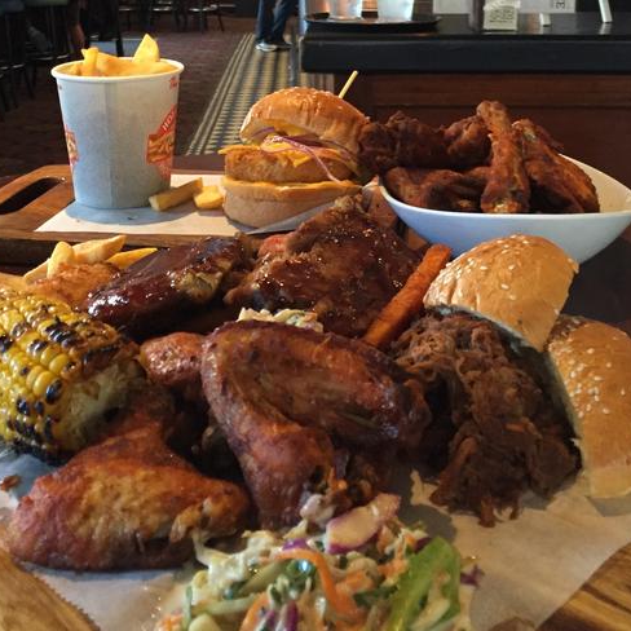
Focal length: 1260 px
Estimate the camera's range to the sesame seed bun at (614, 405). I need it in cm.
54.8
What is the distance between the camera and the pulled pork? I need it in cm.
53.9
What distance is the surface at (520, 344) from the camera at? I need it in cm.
58.4
